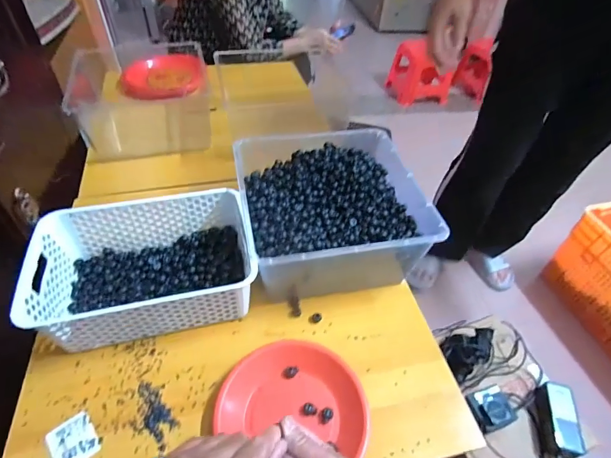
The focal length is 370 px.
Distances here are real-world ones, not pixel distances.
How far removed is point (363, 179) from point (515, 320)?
84.8 cm

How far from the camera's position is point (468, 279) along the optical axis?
1.261 metres

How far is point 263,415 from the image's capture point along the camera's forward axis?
492 millimetres

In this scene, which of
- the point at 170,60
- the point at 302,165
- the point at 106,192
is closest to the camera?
the point at 302,165

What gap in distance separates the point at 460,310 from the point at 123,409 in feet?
3.439

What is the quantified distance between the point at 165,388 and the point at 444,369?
40.3 centimetres

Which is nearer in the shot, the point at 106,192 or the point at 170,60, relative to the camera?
the point at 106,192

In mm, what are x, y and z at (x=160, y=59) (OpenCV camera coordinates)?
(-435, -511, 1111)

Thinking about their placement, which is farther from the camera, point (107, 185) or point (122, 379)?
point (107, 185)

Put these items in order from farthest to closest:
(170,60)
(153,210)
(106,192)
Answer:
(170,60) > (106,192) > (153,210)

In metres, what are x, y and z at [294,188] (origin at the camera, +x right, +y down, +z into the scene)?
(-0.020, -0.073, 0.660)

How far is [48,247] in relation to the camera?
1.826 ft

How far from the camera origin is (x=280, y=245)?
56.9 cm

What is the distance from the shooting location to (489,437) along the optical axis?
0.715 metres

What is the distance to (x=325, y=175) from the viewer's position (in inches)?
26.55

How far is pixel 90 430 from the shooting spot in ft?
1.556

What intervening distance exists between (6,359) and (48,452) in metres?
0.190

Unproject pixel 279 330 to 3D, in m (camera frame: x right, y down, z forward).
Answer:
(-0.042, 0.160, 0.583)

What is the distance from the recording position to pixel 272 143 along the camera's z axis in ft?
2.347

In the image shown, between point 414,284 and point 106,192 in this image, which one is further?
point 414,284

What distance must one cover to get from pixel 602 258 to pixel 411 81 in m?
1.385

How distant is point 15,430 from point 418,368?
543mm

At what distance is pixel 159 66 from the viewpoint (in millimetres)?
1113
